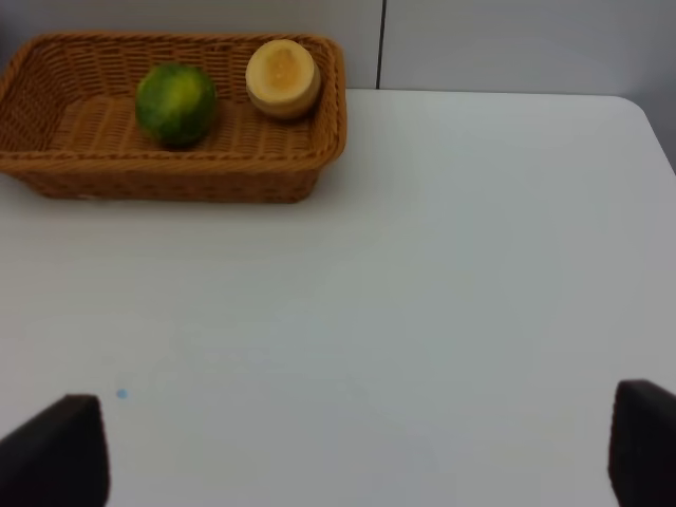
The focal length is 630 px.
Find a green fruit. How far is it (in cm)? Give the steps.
Location: (176, 100)
Edges: (173, 146), (178, 65)
Apparent size = √((178 − 173)² + (146 − 65)²) = 81 px
Physical size ≈ 7.0 cm
Depth = focal length × physical size ÷ apparent size = 630 × 7.0 ÷ 81 = 54.4 cm
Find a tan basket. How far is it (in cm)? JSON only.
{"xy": [74, 143], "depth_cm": 57.9}
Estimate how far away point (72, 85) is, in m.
0.62
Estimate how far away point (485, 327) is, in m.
0.45
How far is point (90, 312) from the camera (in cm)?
45.8
